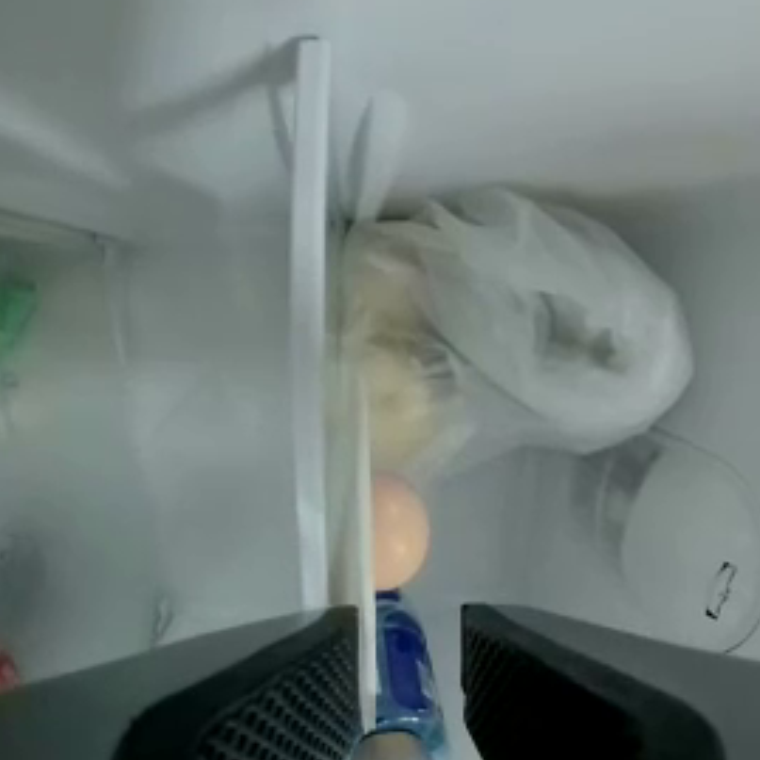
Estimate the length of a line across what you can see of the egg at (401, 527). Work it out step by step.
Actual size: about 5.1 cm
Endpoints: (401, 481), (401, 586)
Size in the image = 586 - 481 = 105 px
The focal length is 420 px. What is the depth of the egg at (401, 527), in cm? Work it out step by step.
Depth = focal length * actual size / size in the image = 420 * 5.1 / 105 = 20.4 cm
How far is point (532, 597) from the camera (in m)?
0.432
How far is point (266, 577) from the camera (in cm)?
41.6
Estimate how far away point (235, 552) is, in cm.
40.5
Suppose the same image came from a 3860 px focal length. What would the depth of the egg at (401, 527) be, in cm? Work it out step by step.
Depth = focal length * actual size / size in the image = 3860 * 5.1 / 105 = 187.5 cm
